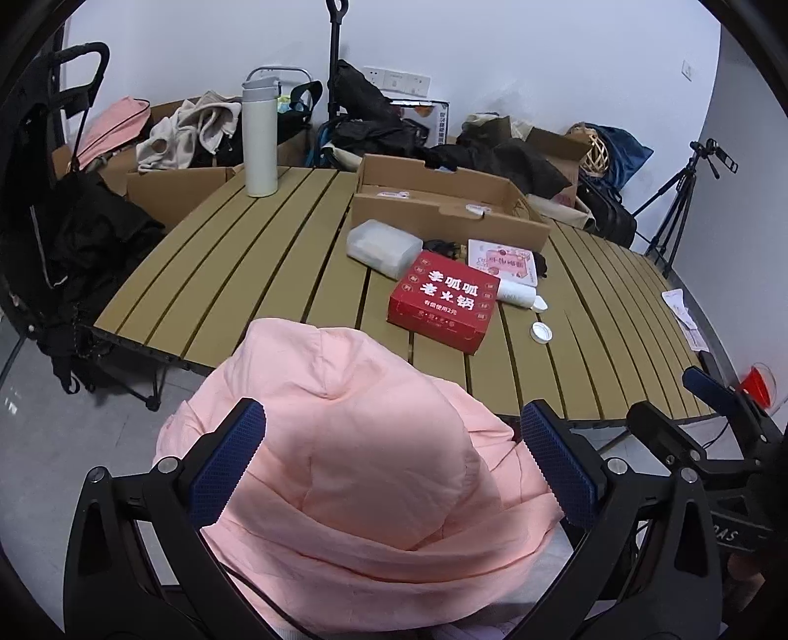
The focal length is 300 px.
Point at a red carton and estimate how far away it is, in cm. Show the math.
Position in the image: (444, 301)
Endpoints: (398, 282), (490, 318)
Size in the image = √((490 - 398)² + (318 - 282)²) = 99 px
Real size ≈ 10.4 cm
Depth = focal length · real size / size in the image = 300 · 10.4 / 99 = 31.5 cm
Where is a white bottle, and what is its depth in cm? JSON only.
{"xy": [261, 94], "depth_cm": 35.8}
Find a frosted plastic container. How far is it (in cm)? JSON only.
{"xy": [389, 249], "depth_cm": 36.7}
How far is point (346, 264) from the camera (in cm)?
38.9
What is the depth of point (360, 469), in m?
0.151
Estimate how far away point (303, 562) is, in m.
0.124
